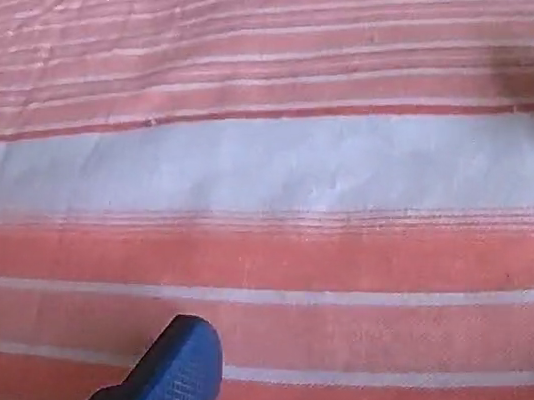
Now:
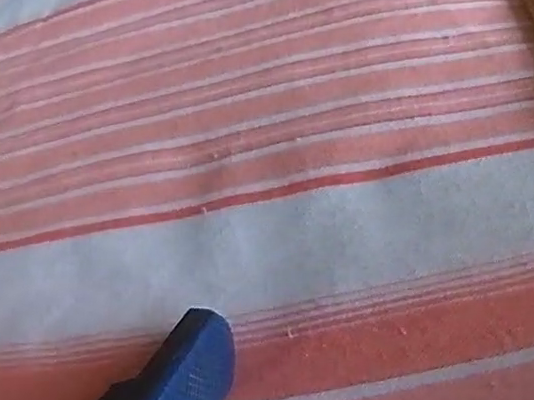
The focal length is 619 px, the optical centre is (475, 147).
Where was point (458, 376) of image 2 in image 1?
out of view
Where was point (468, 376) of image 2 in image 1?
out of view
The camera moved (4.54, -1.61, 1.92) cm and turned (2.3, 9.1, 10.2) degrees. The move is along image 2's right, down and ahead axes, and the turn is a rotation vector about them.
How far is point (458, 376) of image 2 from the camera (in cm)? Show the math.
In image 1: out of view, so can't triangulate
Depth ≈ 10.8 cm
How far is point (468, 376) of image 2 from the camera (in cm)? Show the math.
In image 1: out of view, so can't triangulate
Depth ≈ 10.8 cm
